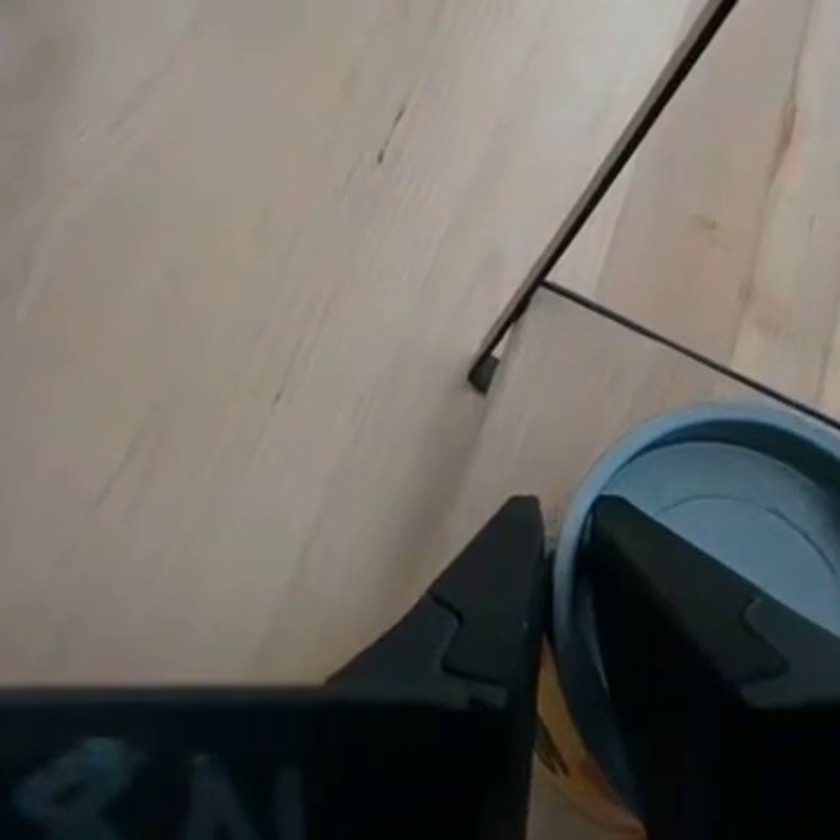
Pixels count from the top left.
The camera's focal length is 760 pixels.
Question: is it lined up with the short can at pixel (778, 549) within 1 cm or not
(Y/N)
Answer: N

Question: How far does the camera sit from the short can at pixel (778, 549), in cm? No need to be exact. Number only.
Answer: 11

